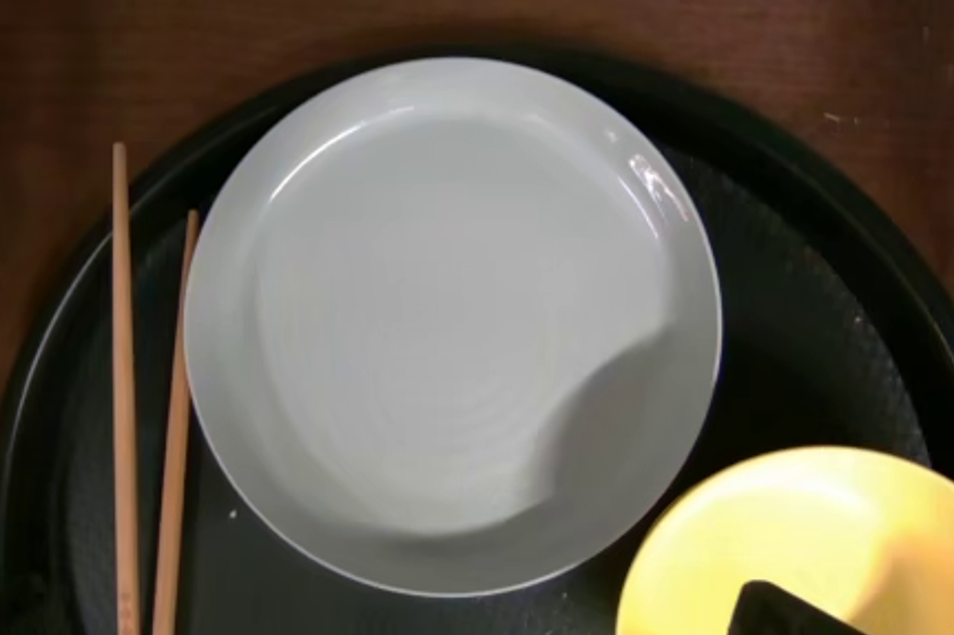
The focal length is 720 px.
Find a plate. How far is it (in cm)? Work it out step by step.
Pixel: (452, 302)
Opposite edges: (451, 58), (451, 594)
Span in the image = 594 - 58 = 536 px
Physical span ≈ 18.7 cm
Distance from the camera = focal length · physical span / span in the image = 720 · 18.7 / 536 = 25.1 cm
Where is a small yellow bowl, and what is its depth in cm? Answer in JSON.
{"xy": [842, 523], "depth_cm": 24.5}
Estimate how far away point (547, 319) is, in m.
0.263
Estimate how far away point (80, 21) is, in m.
0.298
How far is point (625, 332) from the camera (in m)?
0.258
